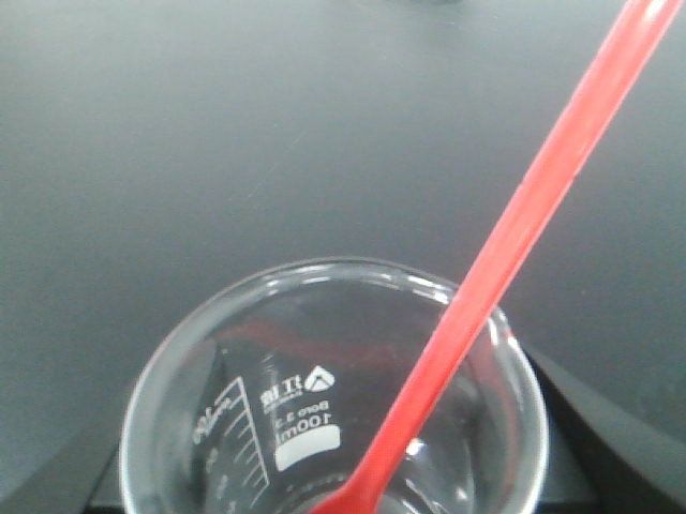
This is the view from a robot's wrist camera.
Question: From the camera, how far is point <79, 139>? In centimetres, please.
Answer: It's about 33 cm away.

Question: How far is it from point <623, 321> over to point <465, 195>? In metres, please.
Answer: Around 0.10 m, point to point.

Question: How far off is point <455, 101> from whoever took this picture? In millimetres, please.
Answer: The depth is 365 mm.

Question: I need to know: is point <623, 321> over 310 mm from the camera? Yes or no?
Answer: No.

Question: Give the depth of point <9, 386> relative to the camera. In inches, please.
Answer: Roughly 8 in.

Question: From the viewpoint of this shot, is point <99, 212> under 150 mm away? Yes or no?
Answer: No.

